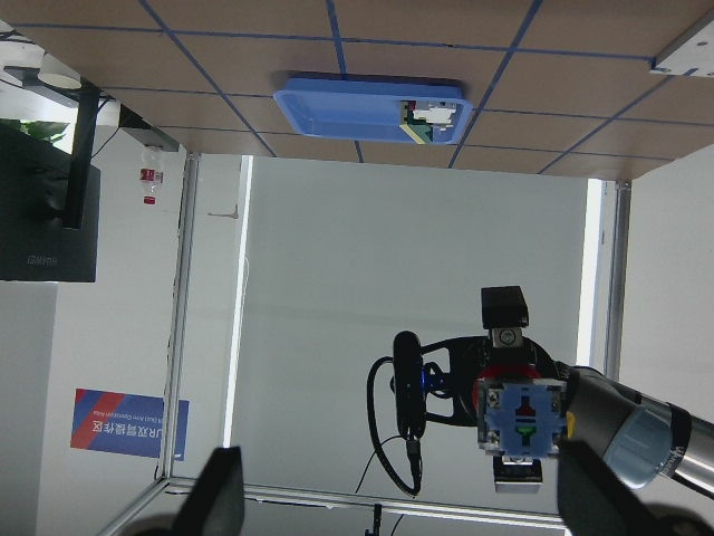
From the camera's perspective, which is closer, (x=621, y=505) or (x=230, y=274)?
(x=621, y=505)

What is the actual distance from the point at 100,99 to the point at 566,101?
3.237 ft

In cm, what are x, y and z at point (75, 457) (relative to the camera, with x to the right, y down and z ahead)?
(-142.1, 94.7, 258.7)

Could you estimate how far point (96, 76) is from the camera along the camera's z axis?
0.915 m

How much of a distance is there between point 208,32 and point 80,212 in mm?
657

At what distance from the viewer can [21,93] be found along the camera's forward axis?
124.3 cm

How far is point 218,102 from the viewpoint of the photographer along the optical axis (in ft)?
3.317

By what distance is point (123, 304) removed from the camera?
258.7 cm

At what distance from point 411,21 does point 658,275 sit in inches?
88.86

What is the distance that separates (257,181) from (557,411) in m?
2.504

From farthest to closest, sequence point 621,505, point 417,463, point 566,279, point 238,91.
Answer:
point 566,279
point 238,91
point 417,463
point 621,505

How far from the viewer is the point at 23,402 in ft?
8.546

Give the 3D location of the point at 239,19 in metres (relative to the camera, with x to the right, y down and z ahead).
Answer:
(-0.156, -0.324, 0.675)

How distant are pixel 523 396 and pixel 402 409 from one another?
184 mm

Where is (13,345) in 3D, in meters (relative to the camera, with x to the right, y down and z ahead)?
(-1.746, 0.392, 2.612)

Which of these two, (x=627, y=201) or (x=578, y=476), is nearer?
(x=578, y=476)

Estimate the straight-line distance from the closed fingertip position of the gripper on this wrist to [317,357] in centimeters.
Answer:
246.0

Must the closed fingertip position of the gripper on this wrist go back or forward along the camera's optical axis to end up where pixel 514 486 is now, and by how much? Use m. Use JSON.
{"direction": "forward", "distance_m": 0.158}

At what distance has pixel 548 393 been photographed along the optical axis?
0.249 meters

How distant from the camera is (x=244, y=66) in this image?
0.827 metres

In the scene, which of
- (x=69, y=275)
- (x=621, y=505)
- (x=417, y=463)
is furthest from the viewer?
(x=69, y=275)

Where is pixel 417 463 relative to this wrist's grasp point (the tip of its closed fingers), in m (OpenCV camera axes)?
(0.036, 0.104, 0.267)

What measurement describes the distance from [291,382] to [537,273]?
4.309ft

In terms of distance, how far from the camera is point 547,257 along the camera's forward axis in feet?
8.186

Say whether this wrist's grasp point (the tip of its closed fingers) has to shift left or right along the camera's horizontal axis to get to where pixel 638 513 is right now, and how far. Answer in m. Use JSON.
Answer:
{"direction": "right", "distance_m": 0.048}

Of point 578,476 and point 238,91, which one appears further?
point 238,91

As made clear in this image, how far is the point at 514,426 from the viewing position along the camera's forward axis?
24.9cm
